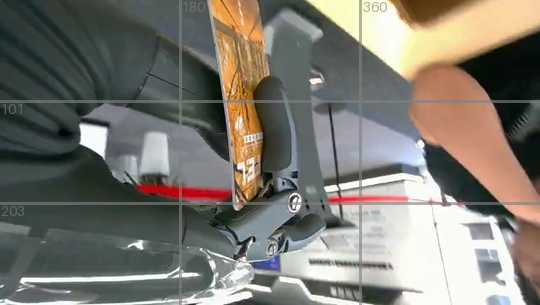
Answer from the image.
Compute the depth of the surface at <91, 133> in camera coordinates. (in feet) 8 ft
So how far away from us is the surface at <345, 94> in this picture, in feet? 7 ft
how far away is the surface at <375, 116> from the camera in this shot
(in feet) 9 ft
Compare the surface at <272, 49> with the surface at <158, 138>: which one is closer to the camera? the surface at <272, 49>
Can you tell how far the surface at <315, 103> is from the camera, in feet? 7 ft
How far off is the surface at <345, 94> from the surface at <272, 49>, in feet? 3 ft
